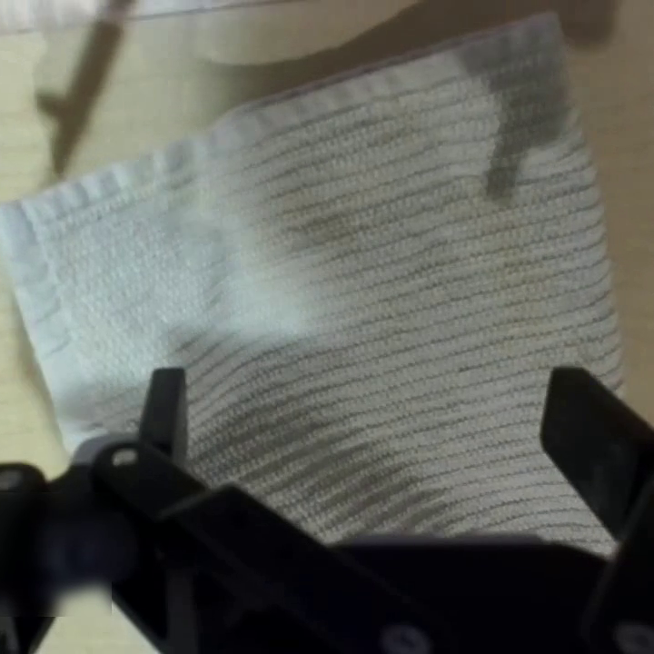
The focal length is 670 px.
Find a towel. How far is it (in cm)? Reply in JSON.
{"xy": [343, 257], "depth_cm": 22.2}
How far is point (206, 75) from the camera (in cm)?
21.7
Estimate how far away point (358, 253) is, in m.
0.22
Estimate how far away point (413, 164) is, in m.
0.21
